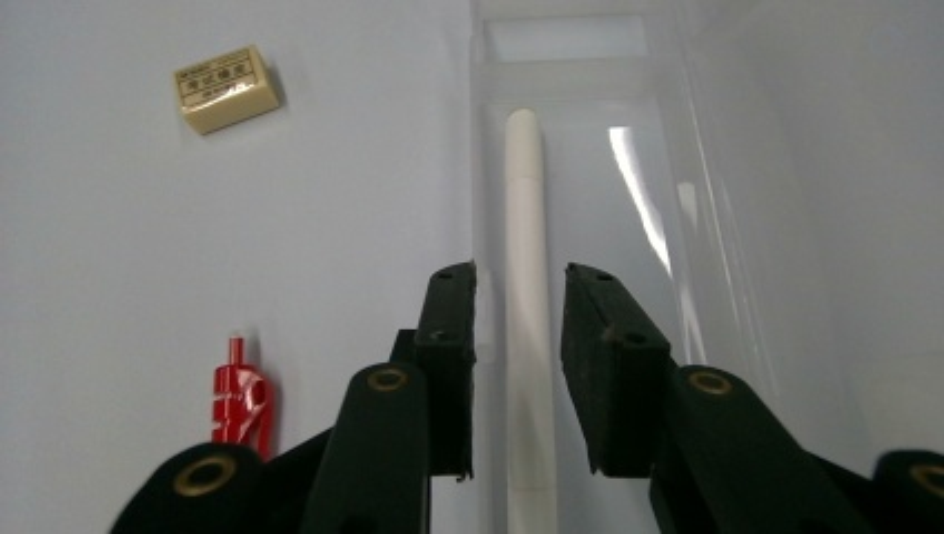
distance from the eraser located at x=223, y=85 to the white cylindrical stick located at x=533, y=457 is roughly sixteen centimetres
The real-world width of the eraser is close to three centimetres.
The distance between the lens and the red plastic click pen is fourteen centimetres.
